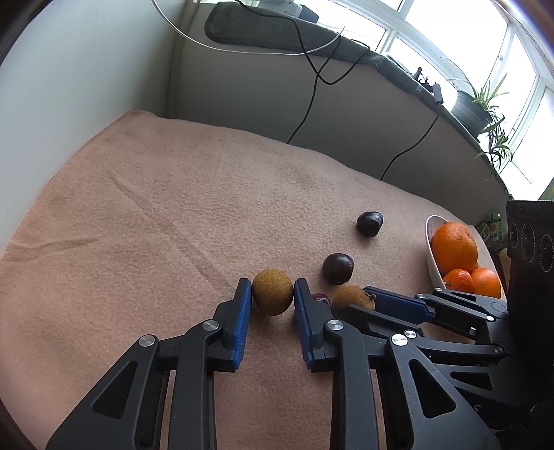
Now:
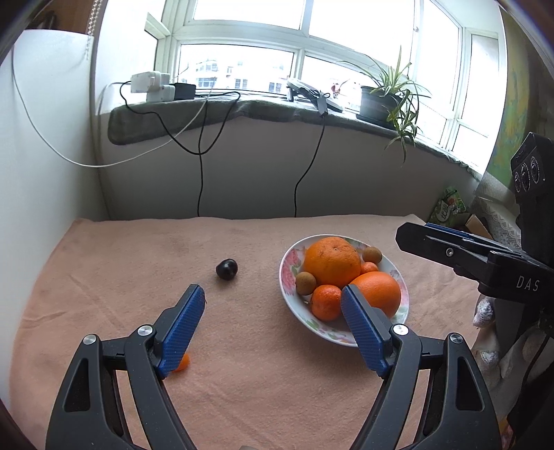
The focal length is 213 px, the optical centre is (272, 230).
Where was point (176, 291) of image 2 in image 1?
[314, 238]
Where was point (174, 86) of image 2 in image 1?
[301, 6]
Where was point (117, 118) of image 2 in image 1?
[226, 12]
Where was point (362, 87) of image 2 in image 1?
[459, 91]
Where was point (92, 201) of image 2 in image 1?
[155, 97]
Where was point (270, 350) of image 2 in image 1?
hidden
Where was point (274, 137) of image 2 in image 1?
[393, 101]
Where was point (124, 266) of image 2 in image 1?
[221, 180]
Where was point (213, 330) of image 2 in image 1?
hidden
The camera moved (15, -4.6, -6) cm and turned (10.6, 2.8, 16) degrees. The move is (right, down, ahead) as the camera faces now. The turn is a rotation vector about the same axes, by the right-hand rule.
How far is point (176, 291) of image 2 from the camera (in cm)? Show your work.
In image 1: (314, 238)
Lens distortion: too large to triangulate
Depth ≈ 23.5 cm
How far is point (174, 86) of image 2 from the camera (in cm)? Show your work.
In image 1: (301, 6)
Lens distortion: too large to triangulate
Depth ≈ 35.9 cm
